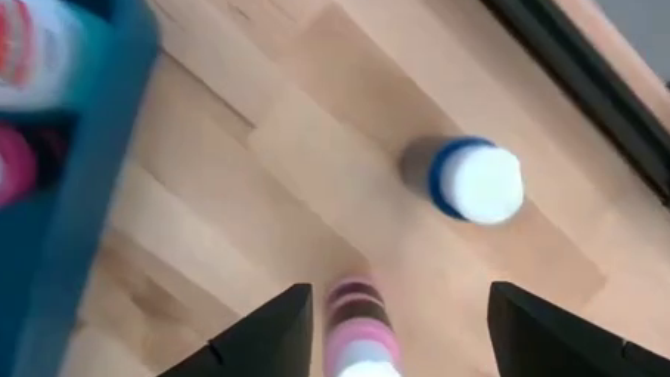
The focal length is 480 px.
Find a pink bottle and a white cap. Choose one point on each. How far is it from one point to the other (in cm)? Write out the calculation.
Pink bottle: at (360, 354), depth: about 18.4 cm
White cap: at (481, 178), depth: about 16.7 cm
Offset across the image: about 7.8 cm
Depth offset = 18.4 - 16.7 = 1.7 cm
Total distance = sqrt(offset across the image^2 + depth offset^2) = sqrt(7.8^2 + 1.7^2) = 8.0 cm
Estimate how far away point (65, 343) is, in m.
0.26
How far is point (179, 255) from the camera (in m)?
0.26
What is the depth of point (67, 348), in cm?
26.8
